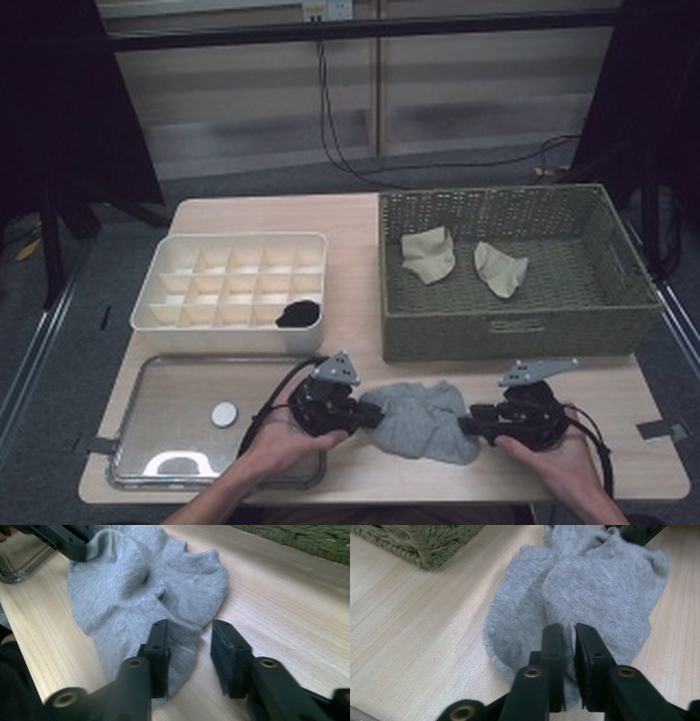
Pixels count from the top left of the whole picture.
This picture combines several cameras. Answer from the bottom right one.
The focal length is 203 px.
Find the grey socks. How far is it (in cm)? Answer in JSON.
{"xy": [593, 586], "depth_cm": 12.0}
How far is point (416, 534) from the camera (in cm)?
10.6
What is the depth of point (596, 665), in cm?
7.1
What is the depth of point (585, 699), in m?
0.077
